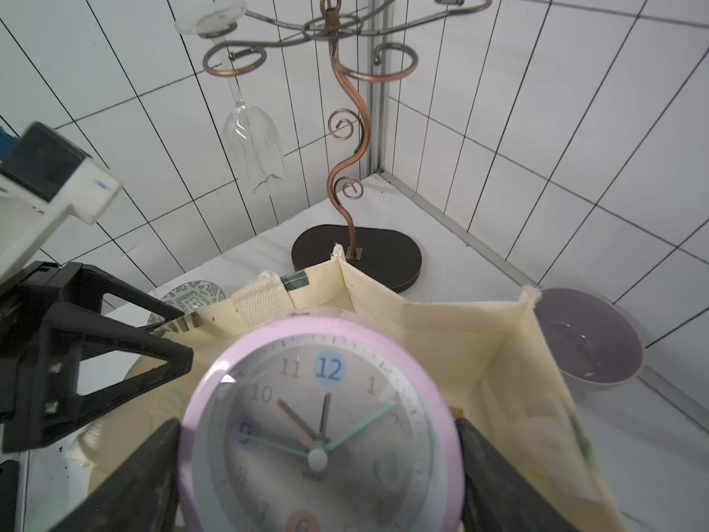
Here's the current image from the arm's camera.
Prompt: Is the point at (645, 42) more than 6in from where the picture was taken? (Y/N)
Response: Y.

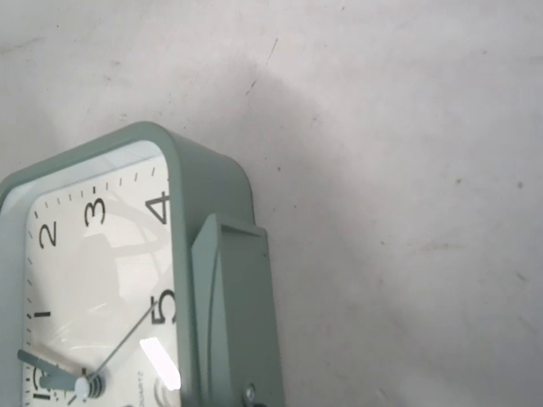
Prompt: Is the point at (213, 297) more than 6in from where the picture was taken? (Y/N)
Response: N.

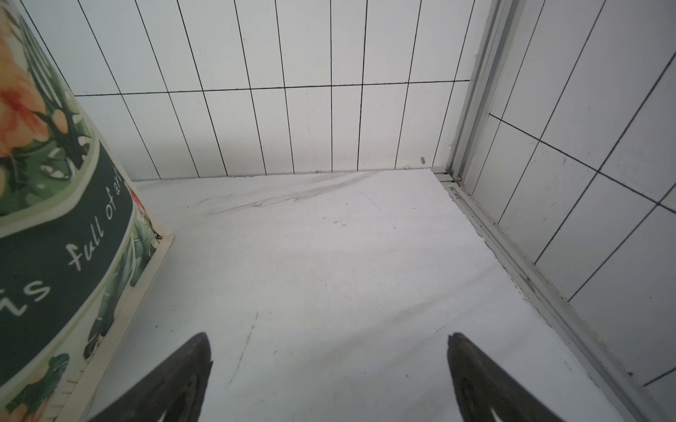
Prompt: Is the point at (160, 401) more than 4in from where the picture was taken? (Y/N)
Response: N.

